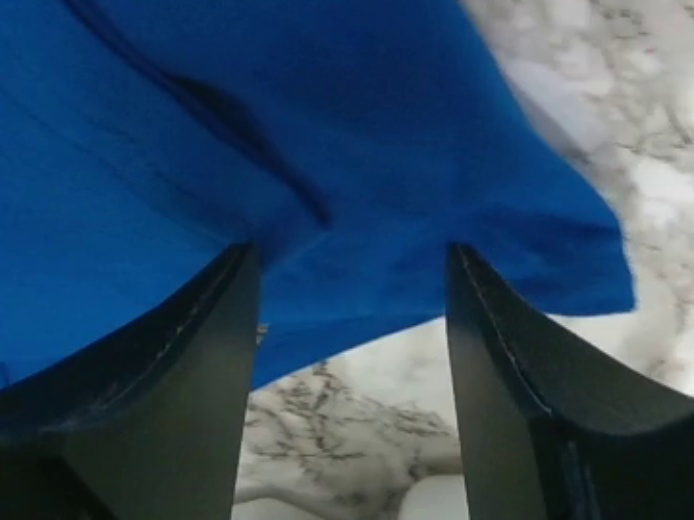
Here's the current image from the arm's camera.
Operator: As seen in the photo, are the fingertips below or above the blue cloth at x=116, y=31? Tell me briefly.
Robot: The fingertips appear below the blue cloth at x=116, y=31 in the photo.
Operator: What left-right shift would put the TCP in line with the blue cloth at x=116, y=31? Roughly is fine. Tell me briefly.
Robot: 4 centimetres left or so.
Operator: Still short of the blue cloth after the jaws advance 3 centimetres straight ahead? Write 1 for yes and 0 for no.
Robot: 0
